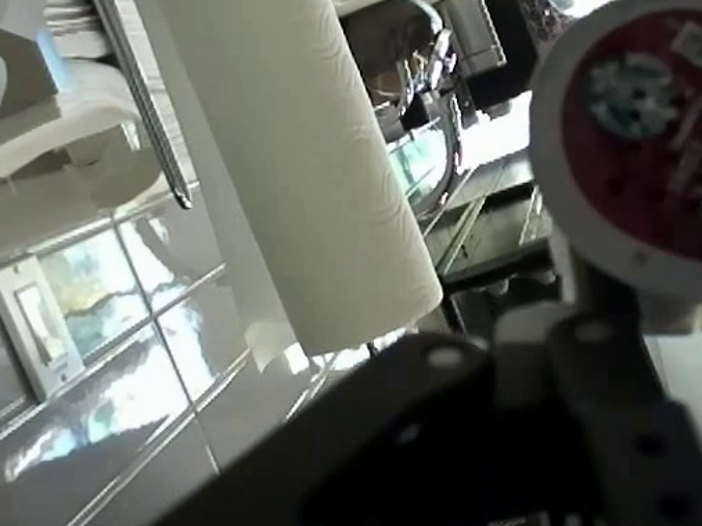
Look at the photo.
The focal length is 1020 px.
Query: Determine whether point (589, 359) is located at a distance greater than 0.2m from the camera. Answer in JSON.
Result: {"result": false}
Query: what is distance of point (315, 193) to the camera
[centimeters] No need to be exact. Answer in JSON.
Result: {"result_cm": 60}
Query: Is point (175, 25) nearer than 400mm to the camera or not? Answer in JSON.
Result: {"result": false}
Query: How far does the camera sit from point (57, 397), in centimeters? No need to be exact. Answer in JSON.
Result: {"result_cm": 84}
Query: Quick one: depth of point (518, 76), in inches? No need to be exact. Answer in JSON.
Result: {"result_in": 94}
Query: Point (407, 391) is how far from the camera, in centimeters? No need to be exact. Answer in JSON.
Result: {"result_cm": 11}
